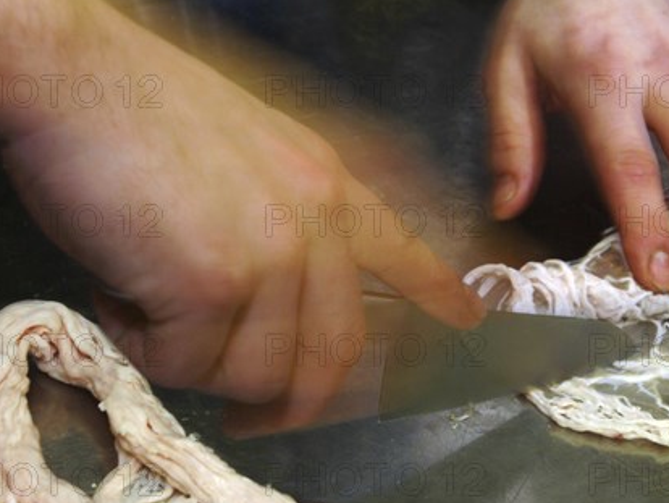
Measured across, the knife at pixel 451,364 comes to 1.7 inches.
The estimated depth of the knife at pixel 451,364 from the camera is 22.9 inches.
